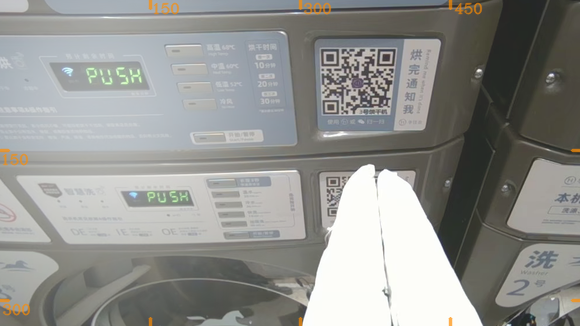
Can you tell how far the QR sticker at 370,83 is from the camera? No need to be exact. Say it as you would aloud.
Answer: thirty-two centimetres
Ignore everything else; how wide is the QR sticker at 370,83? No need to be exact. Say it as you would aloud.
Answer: ten centimetres
